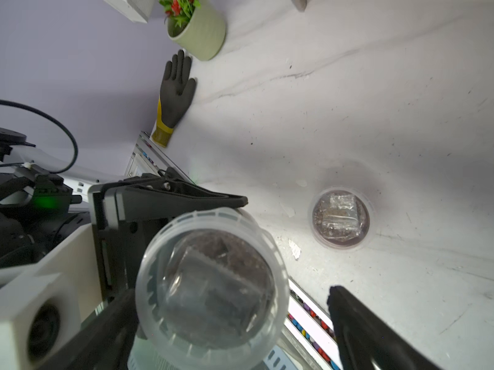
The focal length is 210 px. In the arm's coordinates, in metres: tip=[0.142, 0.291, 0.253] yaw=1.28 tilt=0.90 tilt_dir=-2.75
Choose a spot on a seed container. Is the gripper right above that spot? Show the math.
Seed container: pixel (212, 288)
Going straight down, the gripper lands at: (233, 298)
Error right in the picture ≈ -0.008 m
Error up in the picture ≈ 0.004 m
Picture right, in the arm's axes = (cos(yaw), sin(yaw)) = (cos(1.28), sin(1.28)) = (0.287, 0.958)
Picture up, in the arm's axes = (-sin(yaw), cos(yaw)) = (-0.958, 0.287)
Move = error right × picture right + error up × picture up = -0.008 × (0.287, 0.958) + 0.004 × (-0.958, 0.287) = (-0.006, -0.007) m
Goal = tip + move = (0.142, 0.291) + (-0.006, -0.007) = (0.136, 0.284) m
Length of the move = √((-0.006)² + (-0.007)²) = 0.009 m
Lined up (within 0.02 m)? 0.009 < 0.02, so yes
